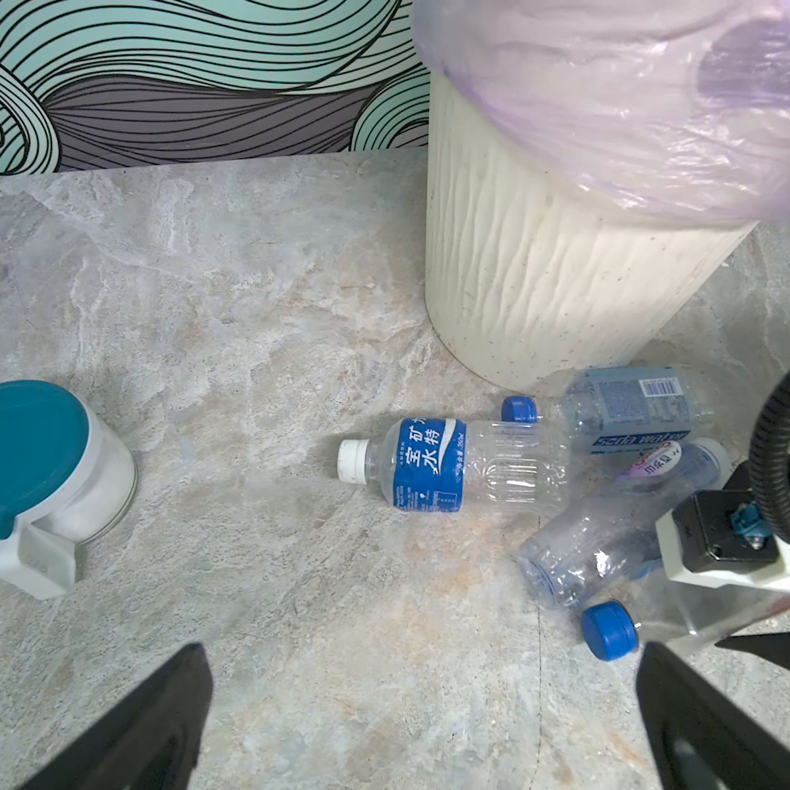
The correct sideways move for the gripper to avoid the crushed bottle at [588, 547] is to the left.
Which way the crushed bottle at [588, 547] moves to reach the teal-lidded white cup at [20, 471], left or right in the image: left.
